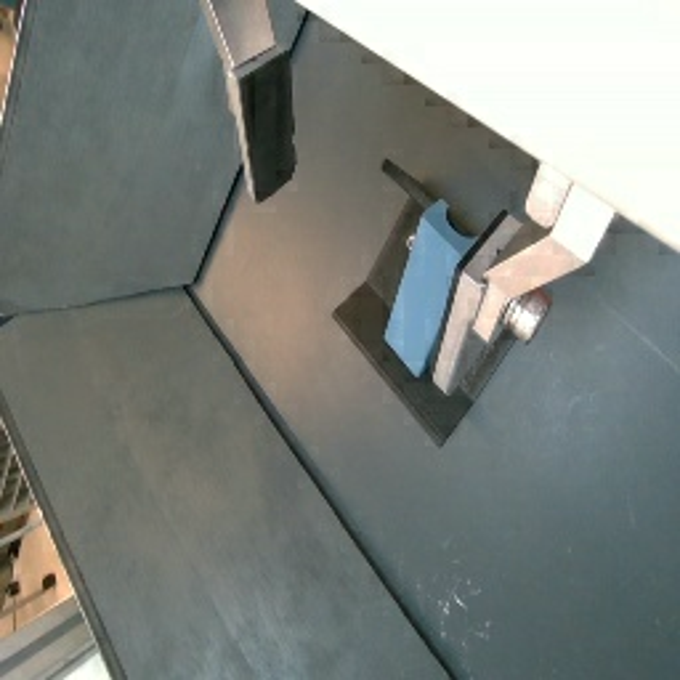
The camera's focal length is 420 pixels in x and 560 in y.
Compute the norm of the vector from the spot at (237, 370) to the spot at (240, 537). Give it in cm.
13.1 centimetres
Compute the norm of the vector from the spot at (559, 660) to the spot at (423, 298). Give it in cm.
23.1 centimetres
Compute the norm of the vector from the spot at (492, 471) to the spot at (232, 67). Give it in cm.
29.2 centimetres
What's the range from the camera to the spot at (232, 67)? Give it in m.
0.128 metres
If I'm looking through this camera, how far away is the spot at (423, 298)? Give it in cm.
28.9 centimetres
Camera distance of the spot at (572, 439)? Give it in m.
0.299 metres
